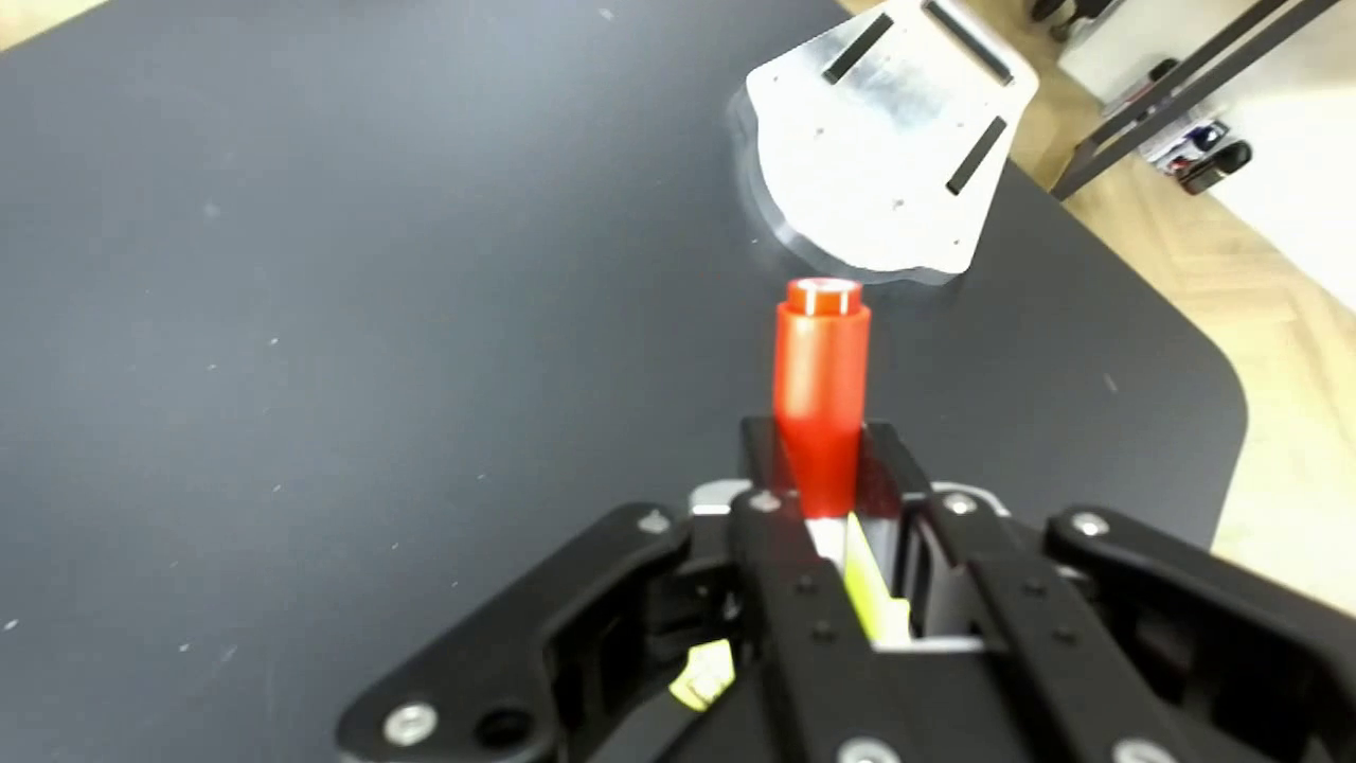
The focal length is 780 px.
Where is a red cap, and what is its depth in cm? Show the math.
Pixel: (817, 295)
Endpoints: (787, 297), (860, 297)
Size in pixels = 860 - 787 = 73 px
Real size: about 1.5 cm
Distance = focal length * real size / size in pixels = 780 * 1.5 / 73 = 16.0 cm
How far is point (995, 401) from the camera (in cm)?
49.1
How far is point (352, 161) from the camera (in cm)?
40.6
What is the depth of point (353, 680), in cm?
32.6
